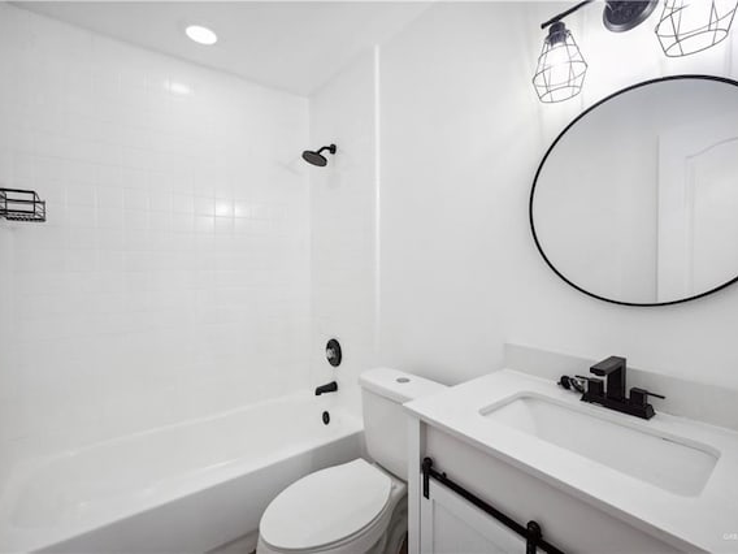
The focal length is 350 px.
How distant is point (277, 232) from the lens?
2.34m

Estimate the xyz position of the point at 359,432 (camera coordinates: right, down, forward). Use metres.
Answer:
(-0.05, 0.80, 1.82)

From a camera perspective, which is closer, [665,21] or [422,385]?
[665,21]

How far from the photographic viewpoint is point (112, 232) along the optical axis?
185cm

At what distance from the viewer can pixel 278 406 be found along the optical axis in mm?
2274

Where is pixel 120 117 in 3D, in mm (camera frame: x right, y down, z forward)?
(-1277, -820, 1860)

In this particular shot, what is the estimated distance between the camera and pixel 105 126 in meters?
1.83

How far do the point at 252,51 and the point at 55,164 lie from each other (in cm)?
111

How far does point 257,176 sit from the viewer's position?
7.42ft

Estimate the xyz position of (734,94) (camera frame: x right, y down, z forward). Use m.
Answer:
(0.86, -0.43, 0.79)

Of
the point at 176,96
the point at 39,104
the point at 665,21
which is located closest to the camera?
the point at 665,21

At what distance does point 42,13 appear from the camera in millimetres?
1683

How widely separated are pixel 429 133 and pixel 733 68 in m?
1.01

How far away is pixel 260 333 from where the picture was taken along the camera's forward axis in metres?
2.29

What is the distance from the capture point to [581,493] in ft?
1.99

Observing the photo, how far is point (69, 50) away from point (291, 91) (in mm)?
1116

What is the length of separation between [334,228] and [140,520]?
1611mm

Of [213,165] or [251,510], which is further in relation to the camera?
[213,165]

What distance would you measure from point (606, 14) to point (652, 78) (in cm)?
22

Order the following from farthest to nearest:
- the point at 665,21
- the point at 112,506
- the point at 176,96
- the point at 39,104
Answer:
the point at 176,96
the point at 39,104
the point at 112,506
the point at 665,21

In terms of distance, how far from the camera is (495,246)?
1343 mm

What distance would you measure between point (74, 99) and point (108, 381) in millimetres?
1405

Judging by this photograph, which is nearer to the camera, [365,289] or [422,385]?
[422,385]
